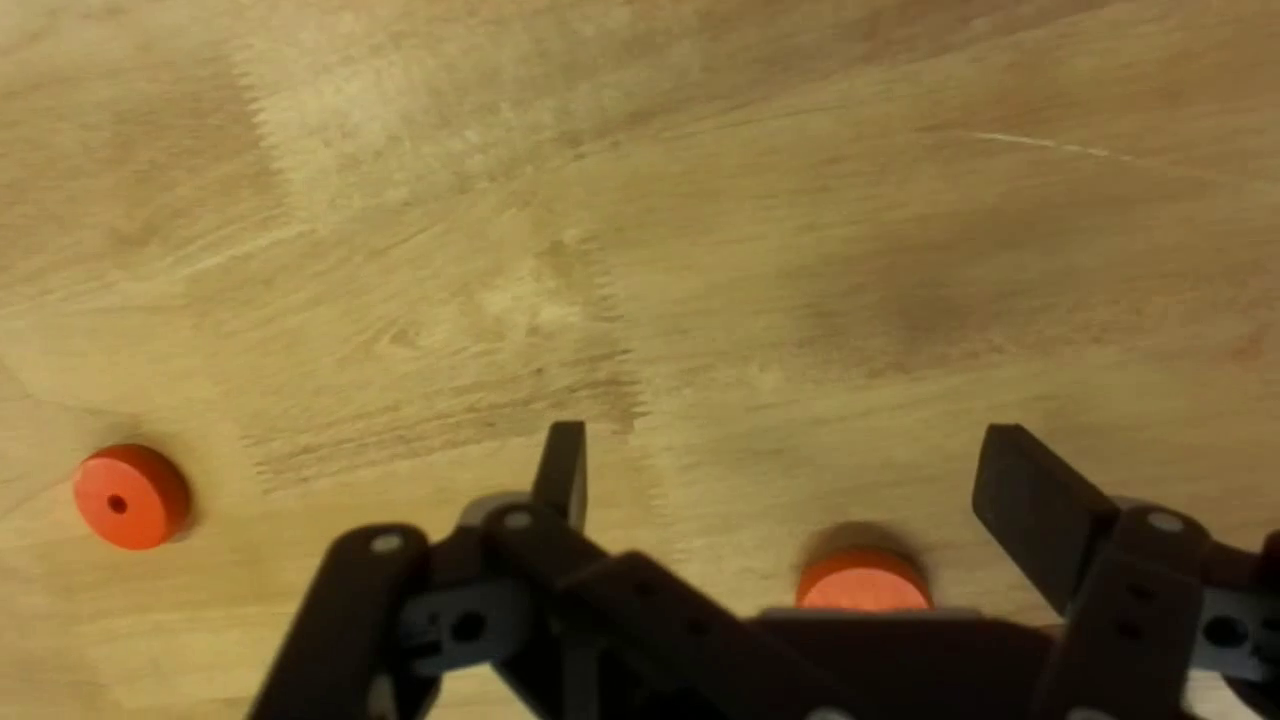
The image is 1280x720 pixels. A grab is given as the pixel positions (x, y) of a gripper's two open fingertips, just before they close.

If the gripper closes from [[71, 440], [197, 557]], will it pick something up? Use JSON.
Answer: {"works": true}

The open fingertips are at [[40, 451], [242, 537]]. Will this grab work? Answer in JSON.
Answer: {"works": true}

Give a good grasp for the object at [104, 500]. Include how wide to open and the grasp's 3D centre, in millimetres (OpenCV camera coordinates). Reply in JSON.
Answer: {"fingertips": [[85, 422], [193, 561]], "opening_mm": 59, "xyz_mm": [-173, 44, 252]}

